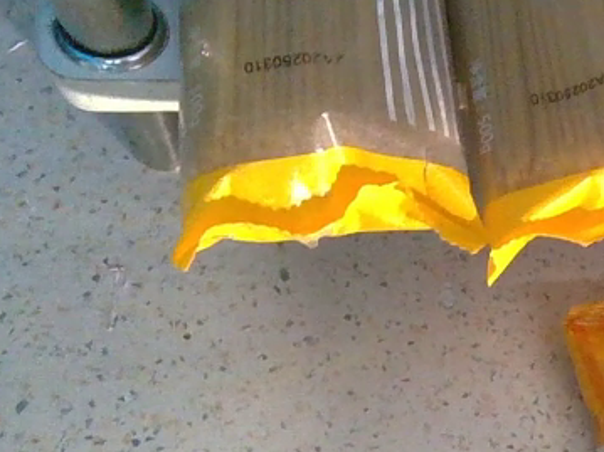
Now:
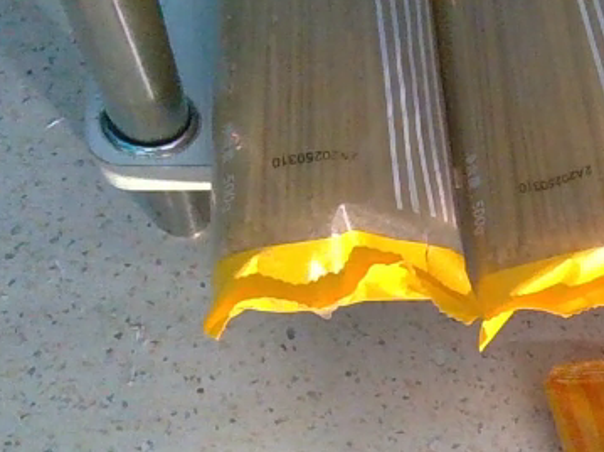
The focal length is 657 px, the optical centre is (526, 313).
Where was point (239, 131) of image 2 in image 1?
[207, 34]
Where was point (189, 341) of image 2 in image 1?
[173, 284]
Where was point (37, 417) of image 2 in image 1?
[10, 366]
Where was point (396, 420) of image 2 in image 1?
[401, 368]
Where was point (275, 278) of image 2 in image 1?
[251, 201]
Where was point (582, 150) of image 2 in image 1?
[603, 53]
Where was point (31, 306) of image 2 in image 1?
out of view
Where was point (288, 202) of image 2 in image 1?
[263, 113]
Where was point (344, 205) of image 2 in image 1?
[327, 115]
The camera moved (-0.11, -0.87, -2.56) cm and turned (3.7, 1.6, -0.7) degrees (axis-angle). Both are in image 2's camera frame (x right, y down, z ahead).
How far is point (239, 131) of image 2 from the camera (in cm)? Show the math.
Match in image 1: (207, 34)
Lens distortion: small
With the camera's turn undone = (207, 34) rotated by (-3.7, -1.6, 0.7) degrees = (196, 75)
Parallax in y = 75 - 131 = -56 px
Pixels from centre = 75 - 313 = -238 px
Depth = (focal length * move down - pixels from centre * move ahead) / parallax = (657 * (-0.87) - (-238) * (-2.56)) / (-56) = (-571.59 - 609.28) / (-56) = -1180.87 / (-56) = 21.1 cm
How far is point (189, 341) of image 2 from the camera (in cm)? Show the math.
Match in image 1: (173, 284)
Lens distortion: small
With the camera's turn undone = (173, 284) rotated by (-3.7, -1.6, 0.7) degrees = (149, 322)
Parallax in x = 149 - 189 = -40 px
Pixels from centre = 149 - 526 = -377 px
Depth = (focal length * move right - pixels from centre * move ahead) / parallax = (657 * (-0.11) - (-377) * (-2.56)) / (-40) = (-72.27 - 965.12) / (-40) = -1037.39 / (-40) = 25.9 cm
